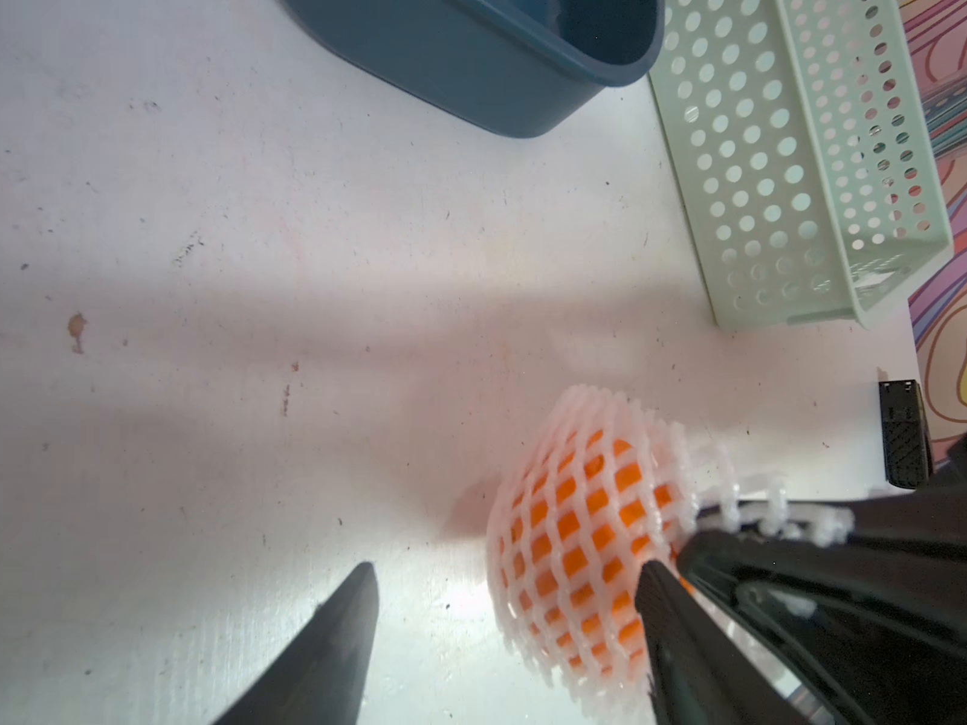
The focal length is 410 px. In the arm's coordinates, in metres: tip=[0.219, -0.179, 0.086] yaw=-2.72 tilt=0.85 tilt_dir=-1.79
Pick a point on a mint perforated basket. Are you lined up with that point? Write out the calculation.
Mint perforated basket: at (781, 81)
Spot straight below the gripper: (401, 526)
Error right in the image ≈ 0.163 m
Error up in the image ≈ 0.202 m
Image right, in the arm's axes = (cos(yaw), sin(yaw)) = (cos(-2.72), sin(-2.72)) = (-0.912, -0.409)
Image up, in the arm's axes = (-sin(yaw), cos(yaw)) = (0.409, -0.912)
Move = error right * image right + error up * image up = 0.163 * (-0.912, -0.409) + 0.202 * (0.409, -0.912) = (-0.066, -0.251) m
Goal = tip + move = (0.219, -0.179) + (-0.066, -0.251) = (0.153, -0.430) m
Distance to move = sqrt((-0.066)^2 + (-0.251)^2) = 0.260 m
Lined up (within 0.02 m)? 0.260 >= 0.02, so no
